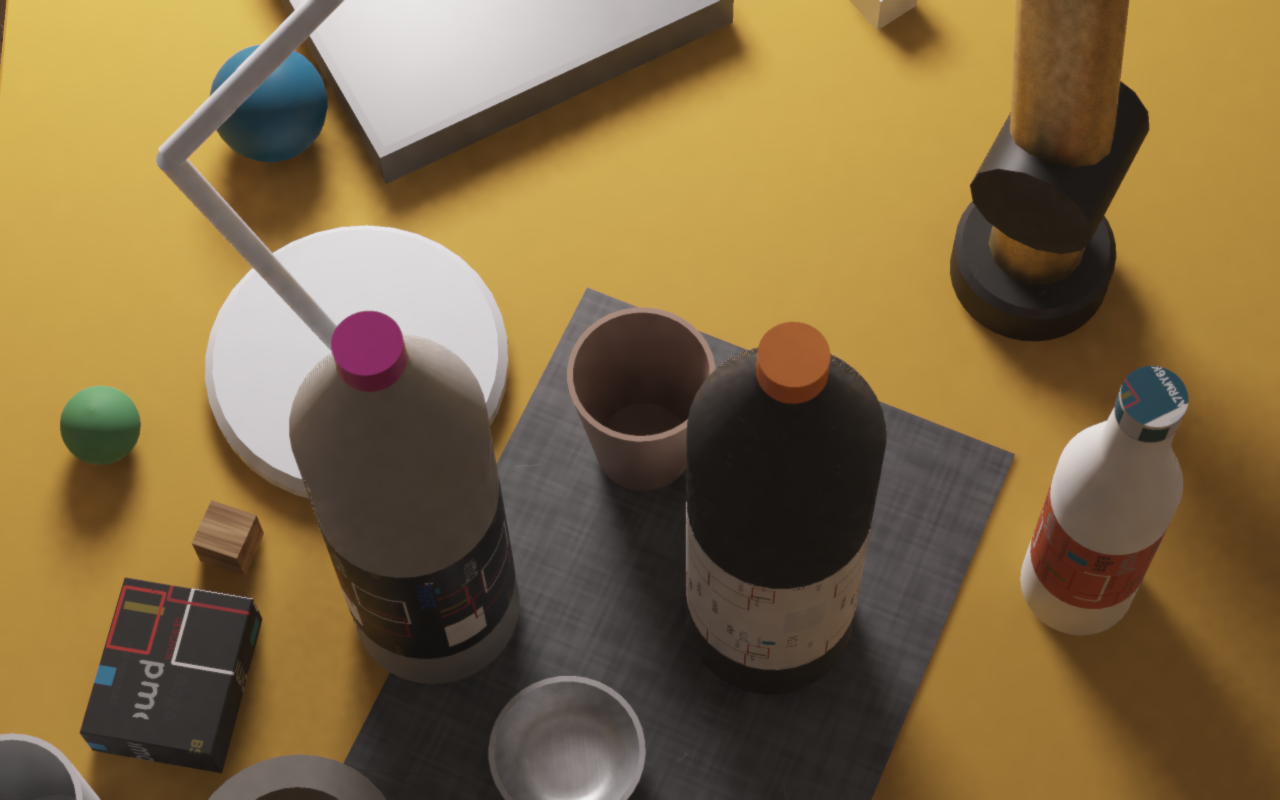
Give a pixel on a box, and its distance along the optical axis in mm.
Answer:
[172, 675], 1232 mm

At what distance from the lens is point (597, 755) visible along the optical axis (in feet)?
4.061

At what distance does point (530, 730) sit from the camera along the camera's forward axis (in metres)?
1.242

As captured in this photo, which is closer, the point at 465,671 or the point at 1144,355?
the point at 465,671

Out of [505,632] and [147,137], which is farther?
[147,137]

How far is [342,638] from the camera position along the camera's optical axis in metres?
1.273

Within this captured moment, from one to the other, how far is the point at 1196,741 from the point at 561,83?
0.511 m

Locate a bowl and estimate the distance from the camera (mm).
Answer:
(567, 743), 1241 mm

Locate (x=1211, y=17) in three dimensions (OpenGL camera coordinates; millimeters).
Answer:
(338, 226, -1429)

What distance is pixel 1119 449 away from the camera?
3.601ft

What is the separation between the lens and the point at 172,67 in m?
1.426

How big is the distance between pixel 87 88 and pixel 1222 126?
663 millimetres

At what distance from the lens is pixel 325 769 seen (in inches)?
47.88

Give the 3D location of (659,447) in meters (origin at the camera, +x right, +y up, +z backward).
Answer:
(0.010, -0.024, -1.231)

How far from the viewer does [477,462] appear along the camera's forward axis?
41.82 inches

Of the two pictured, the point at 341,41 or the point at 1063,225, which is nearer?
the point at 1063,225

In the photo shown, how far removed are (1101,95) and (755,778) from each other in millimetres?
384

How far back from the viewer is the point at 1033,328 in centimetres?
132.2

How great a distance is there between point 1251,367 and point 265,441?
1.776 ft
